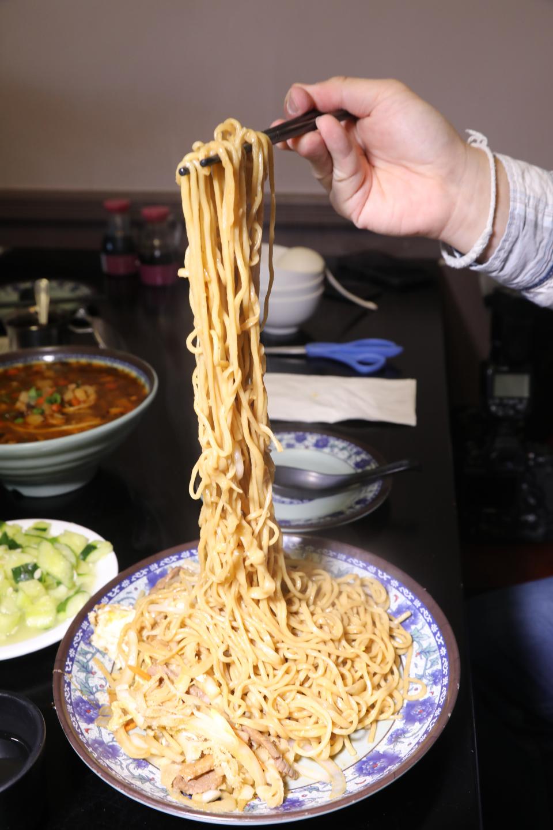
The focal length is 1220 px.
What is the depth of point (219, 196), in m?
0.788
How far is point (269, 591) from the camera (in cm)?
86.4
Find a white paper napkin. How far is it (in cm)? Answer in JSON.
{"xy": [341, 398], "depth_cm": 133.7}
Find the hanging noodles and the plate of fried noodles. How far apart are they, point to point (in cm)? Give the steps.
Hanging noodles: pixel (247, 603), depth ≈ 87.2 cm
Plate of fried noodles: pixel (216, 728), depth ≈ 81.3 cm
Gap across the image ≈ 7.6 cm
Depth gap = 87.2 − 81.3 = 5.9 cm
Total distance = √(gap across the image² + depth gap²) = √(7.6² + 5.9²) = 9.6 cm
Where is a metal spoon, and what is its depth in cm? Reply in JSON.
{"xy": [330, 483], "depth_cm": 105.8}
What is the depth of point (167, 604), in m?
0.891
